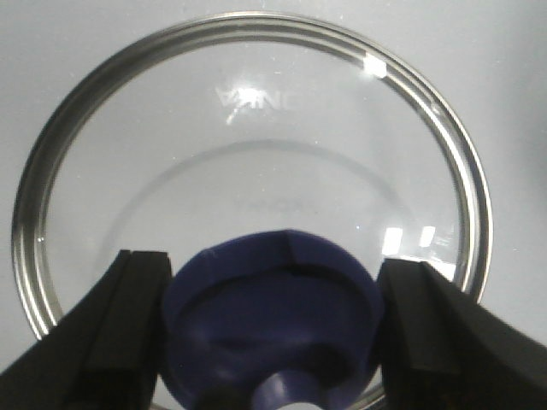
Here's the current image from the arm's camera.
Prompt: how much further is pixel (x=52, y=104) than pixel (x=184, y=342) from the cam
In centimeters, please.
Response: 12.0

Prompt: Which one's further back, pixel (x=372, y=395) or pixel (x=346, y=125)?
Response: pixel (x=346, y=125)

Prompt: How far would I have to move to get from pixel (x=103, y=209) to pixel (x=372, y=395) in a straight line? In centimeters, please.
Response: 15.0

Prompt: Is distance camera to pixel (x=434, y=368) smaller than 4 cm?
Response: no

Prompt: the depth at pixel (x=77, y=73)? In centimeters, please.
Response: 20.7

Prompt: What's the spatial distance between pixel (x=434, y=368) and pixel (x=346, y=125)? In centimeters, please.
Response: 14.5

